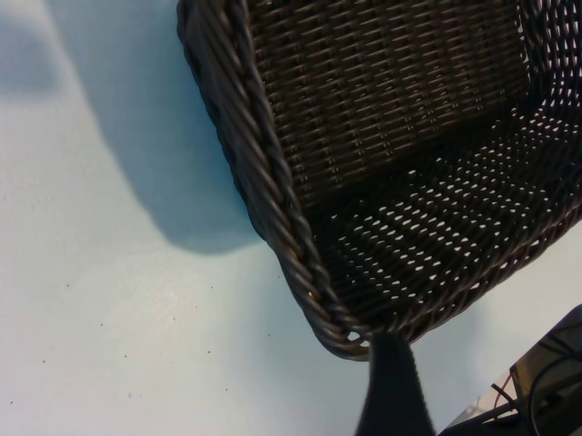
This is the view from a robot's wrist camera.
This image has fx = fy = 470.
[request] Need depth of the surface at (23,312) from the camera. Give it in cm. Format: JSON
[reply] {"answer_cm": 16.3}
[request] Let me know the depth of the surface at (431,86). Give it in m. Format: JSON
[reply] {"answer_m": 0.226}
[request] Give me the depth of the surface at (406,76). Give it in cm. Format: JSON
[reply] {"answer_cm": 21.8}
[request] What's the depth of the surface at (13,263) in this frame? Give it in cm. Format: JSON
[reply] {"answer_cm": 15.9}
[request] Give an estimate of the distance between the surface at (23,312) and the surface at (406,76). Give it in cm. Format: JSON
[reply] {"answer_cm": 18.2}
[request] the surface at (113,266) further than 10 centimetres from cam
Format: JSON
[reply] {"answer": true}
